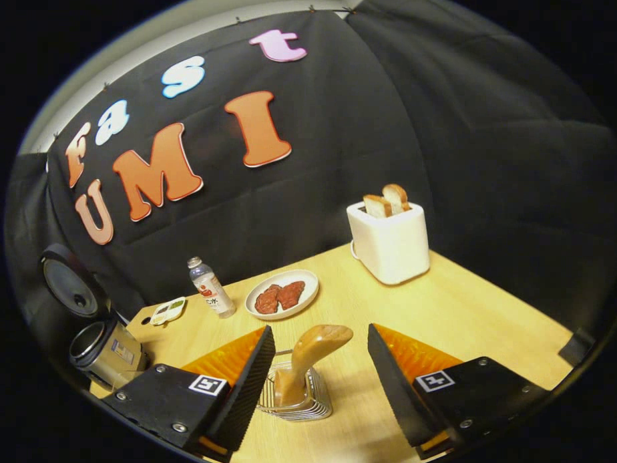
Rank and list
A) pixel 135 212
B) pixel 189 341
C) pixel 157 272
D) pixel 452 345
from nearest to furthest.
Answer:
pixel 452 345
pixel 189 341
pixel 135 212
pixel 157 272

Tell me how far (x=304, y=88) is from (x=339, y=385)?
2.879 ft

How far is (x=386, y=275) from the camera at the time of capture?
0.398 metres

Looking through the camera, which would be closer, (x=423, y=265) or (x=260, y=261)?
(x=423, y=265)

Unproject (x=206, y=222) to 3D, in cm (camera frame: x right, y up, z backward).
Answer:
(-34.5, 3.4, -66.8)

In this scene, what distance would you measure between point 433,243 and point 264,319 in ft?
2.411

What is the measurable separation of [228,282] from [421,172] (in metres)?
0.866

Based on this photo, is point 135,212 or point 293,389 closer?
point 293,389

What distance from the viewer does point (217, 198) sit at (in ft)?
2.139

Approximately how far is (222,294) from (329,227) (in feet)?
1.374

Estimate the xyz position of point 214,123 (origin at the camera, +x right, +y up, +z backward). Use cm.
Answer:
(-31.9, 40.8, -57.9)

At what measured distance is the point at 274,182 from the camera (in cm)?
66.4

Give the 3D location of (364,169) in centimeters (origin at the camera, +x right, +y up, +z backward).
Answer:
(18.9, 23.9, -68.0)

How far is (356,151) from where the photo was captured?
66.0cm

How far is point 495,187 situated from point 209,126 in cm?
94.9

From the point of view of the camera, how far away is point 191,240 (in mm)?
673

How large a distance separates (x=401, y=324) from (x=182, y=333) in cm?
58.4

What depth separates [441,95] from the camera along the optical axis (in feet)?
1.545

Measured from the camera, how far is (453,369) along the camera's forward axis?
5.9 cm

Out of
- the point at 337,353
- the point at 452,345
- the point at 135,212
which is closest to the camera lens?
the point at 452,345

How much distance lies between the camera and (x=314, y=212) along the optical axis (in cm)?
70.5

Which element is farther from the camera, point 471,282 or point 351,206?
point 351,206

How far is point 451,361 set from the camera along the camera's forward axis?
71 mm
